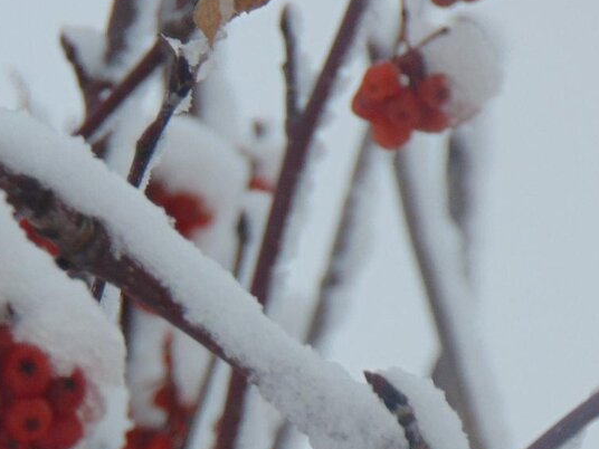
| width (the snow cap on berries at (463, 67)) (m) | 0.03 |
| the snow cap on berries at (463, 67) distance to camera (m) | 0.59 |
